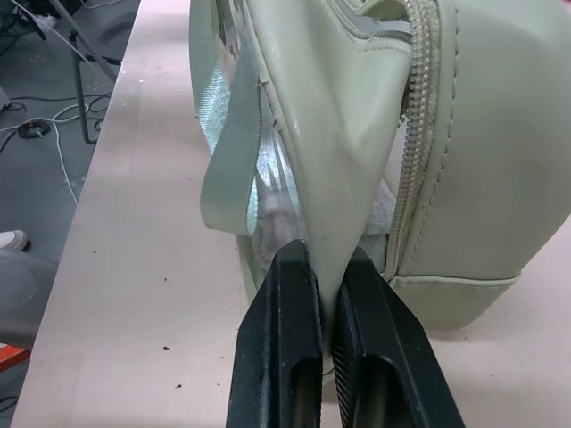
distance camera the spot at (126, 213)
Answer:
Estimated at 9.1 inches.
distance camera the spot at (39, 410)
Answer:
Estimated at 6.1 inches.
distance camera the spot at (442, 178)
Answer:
Estimated at 3.2 inches.
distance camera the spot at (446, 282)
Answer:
Estimated at 4.4 inches.
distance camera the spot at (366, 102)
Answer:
Estimated at 2.9 inches.
